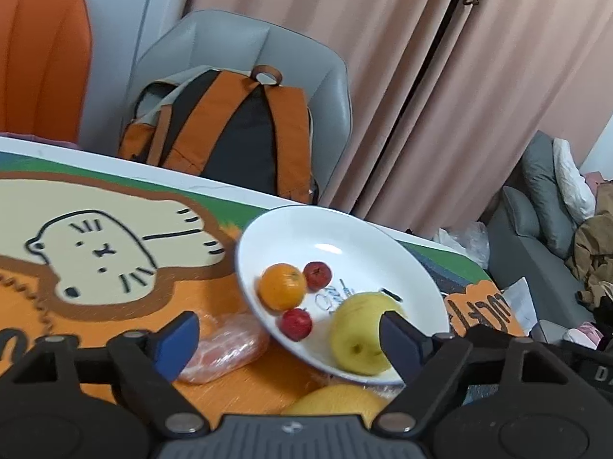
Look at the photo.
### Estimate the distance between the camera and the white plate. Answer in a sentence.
Relative to the camera, the white plate sits at a depth of 38.5 centimeters.

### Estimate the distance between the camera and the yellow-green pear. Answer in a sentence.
Relative to the camera, the yellow-green pear sits at a depth of 23.9 centimeters.

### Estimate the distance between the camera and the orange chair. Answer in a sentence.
Relative to the camera, the orange chair sits at a depth of 61.4 centimeters.

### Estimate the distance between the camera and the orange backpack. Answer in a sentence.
Relative to the camera, the orange backpack sits at a depth of 62.8 centimeters.

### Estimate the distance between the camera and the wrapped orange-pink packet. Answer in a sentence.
Relative to the camera, the wrapped orange-pink packet sits at a depth of 23.3 centimeters.

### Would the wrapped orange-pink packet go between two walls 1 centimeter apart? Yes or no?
No

